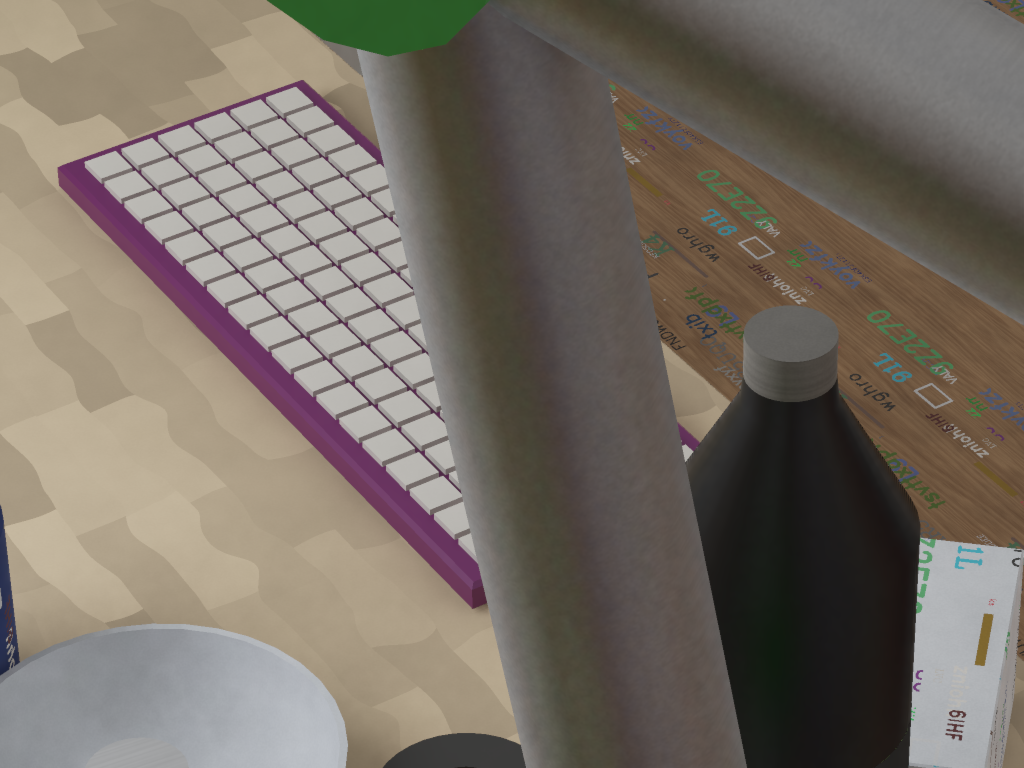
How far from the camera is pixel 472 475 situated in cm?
119.7

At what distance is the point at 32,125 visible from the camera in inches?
80.30

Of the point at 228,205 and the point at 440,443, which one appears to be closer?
the point at 440,443

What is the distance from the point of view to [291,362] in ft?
6.11

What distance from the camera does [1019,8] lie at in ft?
11.98

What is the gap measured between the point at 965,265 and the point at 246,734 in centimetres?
66.7

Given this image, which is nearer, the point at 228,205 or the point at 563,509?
the point at 563,509

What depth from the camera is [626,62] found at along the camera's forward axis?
1.08 meters

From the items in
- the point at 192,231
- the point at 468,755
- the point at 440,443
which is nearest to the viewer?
the point at 468,755

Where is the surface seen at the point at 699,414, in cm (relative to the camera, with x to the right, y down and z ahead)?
(8.0, 1.3, 185.6)

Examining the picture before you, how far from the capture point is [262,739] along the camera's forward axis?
1675 mm

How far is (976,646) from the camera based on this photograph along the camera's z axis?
1.62m

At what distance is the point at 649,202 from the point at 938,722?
6.139 feet

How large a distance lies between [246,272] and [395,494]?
0.550 feet

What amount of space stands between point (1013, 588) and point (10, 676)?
0.38 meters

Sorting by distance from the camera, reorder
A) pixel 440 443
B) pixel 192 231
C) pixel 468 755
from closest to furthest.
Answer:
pixel 468 755 < pixel 440 443 < pixel 192 231

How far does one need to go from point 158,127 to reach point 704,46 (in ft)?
3.25

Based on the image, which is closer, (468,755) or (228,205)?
(468,755)

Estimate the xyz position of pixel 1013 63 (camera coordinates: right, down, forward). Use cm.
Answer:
(12.2, -7.8, 106.1)

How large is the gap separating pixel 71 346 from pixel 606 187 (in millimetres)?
784

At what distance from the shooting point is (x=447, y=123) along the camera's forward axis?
1.12 meters

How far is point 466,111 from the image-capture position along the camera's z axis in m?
1.12

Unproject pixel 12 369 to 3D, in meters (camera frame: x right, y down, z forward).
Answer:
(-0.216, -0.006, 1.890)
